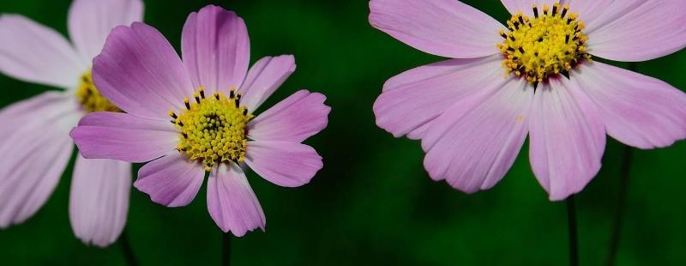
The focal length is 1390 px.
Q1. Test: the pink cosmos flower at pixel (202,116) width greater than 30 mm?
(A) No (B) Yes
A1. B

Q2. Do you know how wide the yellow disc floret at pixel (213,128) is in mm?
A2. 19 mm

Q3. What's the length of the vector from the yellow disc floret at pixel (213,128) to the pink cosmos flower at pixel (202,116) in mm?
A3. 4 mm

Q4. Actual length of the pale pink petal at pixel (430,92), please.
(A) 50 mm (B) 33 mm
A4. B

